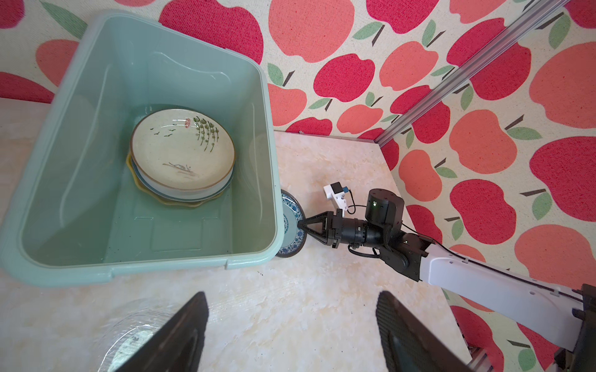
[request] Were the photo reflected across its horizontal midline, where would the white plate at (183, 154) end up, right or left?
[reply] left
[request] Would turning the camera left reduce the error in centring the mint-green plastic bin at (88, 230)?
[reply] yes
